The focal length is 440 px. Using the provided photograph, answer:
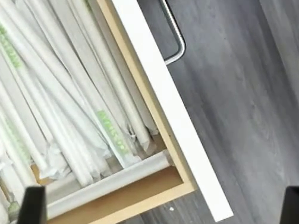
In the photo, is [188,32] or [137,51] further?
[188,32]

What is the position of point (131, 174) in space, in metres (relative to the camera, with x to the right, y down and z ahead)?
(-0.019, 0.067, 0.468)

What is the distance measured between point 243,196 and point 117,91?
3.222 feet

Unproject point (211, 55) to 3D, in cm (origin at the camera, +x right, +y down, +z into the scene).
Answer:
(16.3, -15.1, 124.8)

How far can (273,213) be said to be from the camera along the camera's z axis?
1.382 m

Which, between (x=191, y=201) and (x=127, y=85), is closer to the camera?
(x=127, y=85)

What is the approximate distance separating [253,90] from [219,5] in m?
0.252

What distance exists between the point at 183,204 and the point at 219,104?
320 millimetres

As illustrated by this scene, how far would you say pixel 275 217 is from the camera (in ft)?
4.547

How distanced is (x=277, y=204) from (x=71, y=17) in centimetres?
110.1

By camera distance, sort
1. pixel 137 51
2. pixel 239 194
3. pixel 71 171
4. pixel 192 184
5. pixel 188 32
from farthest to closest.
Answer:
pixel 239 194
pixel 188 32
pixel 71 171
pixel 192 184
pixel 137 51

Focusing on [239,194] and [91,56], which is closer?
[91,56]

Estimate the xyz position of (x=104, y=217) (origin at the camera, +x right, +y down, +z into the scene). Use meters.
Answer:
(-0.047, 0.111, 0.447)

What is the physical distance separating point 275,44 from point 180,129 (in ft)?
3.005

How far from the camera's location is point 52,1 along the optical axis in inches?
17.55

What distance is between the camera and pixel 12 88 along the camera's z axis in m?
0.471

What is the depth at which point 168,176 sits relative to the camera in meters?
0.467

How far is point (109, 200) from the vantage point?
470 mm

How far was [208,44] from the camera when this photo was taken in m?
1.239

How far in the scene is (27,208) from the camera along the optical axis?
132mm

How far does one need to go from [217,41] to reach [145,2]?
79.9cm

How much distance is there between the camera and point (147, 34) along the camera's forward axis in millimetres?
395

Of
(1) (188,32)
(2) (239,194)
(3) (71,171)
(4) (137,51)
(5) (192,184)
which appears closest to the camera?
(4) (137,51)
